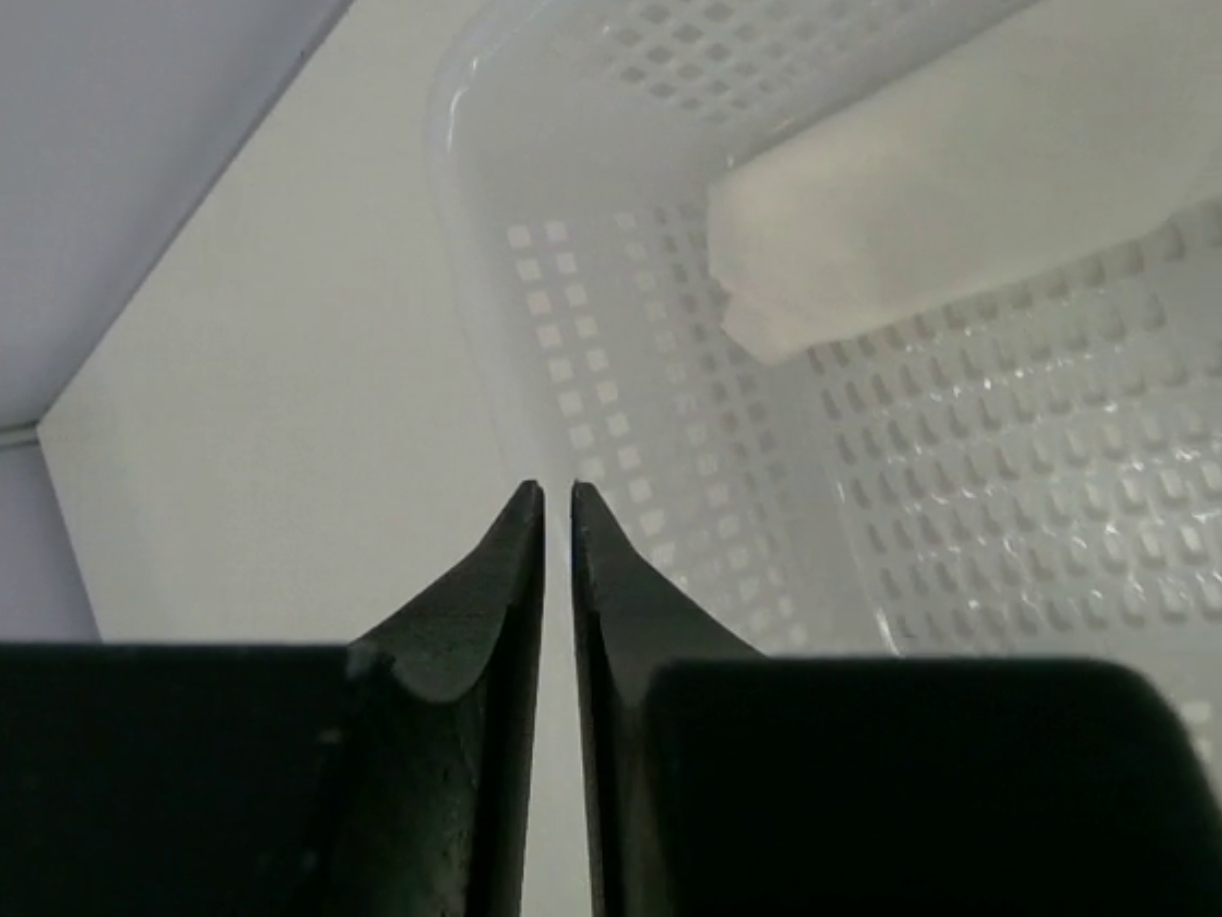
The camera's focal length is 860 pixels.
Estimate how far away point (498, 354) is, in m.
0.243
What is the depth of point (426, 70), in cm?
39.7
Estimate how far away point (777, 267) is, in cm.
28.0
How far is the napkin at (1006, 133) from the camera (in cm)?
23.8
